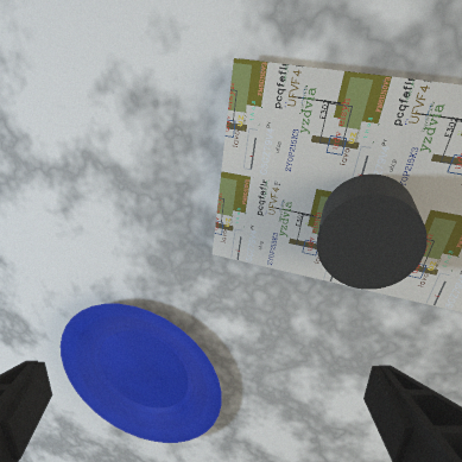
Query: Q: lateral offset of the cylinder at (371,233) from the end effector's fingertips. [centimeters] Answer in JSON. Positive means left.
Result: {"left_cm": -8.4}
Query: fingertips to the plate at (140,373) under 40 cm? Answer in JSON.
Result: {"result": true}
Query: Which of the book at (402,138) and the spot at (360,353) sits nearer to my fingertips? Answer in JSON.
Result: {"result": "book at (402,138)"}
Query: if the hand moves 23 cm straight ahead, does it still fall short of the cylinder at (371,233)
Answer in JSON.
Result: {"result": false}
